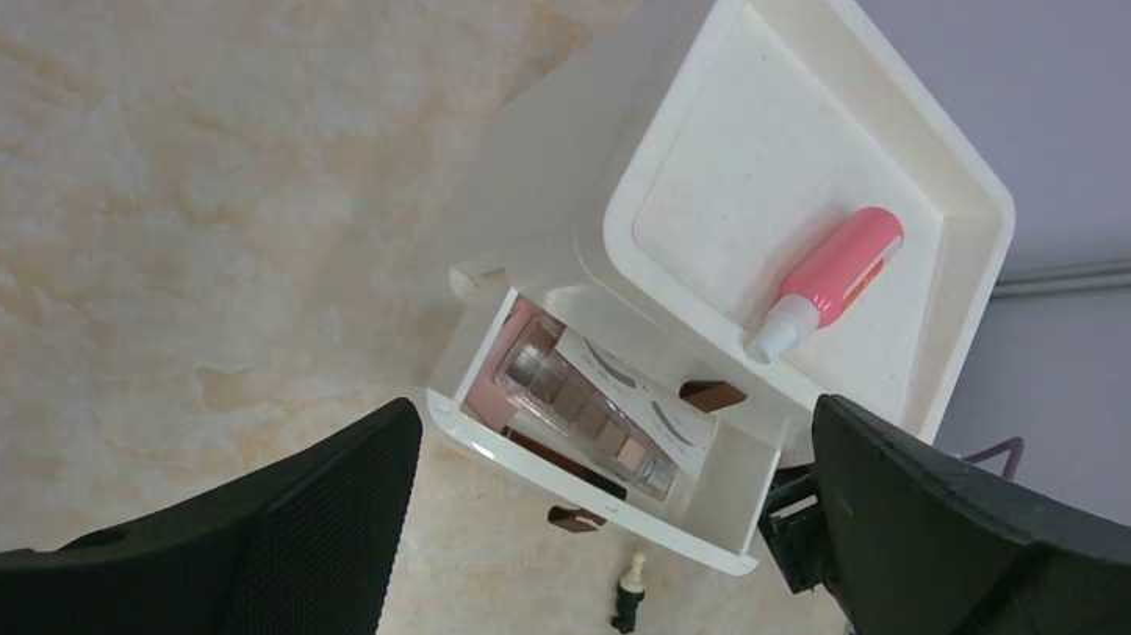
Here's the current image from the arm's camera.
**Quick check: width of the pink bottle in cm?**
~3.3 cm

